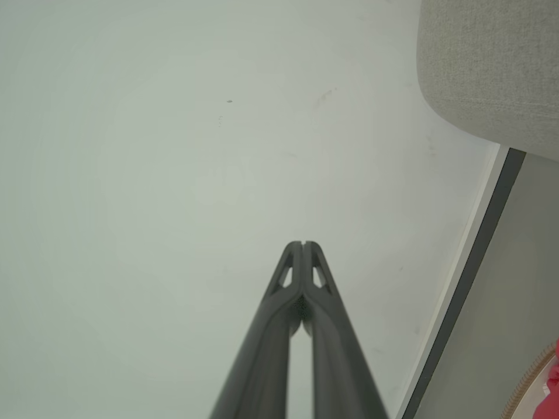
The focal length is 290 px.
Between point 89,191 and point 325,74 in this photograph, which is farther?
point 89,191

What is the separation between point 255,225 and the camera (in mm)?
615

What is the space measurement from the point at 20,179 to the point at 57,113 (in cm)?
16.7

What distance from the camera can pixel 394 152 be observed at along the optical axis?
1.803ft

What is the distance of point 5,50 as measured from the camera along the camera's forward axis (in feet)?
1.69

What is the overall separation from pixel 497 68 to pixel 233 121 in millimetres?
420

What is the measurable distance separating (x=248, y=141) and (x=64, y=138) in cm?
34.4

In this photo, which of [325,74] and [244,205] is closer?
[325,74]

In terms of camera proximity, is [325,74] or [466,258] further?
[466,258]

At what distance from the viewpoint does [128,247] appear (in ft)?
2.12

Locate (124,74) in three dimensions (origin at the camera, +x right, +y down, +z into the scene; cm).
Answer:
(-26.5, -23.2, 52.4)

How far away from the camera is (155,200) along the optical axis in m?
0.60

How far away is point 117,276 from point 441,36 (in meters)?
0.74

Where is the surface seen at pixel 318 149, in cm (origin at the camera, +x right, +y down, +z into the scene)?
(7.5, -11.5, 55.4)

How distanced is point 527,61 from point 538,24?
23mm

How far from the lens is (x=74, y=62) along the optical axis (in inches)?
20.45

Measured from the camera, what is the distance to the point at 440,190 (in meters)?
0.57

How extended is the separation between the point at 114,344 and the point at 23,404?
44.7 centimetres

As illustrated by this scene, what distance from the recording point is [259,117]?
21.23 inches

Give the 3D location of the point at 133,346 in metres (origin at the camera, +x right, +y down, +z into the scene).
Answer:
(-0.389, 0.363, 0.751)

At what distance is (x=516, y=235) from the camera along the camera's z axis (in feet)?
1.81
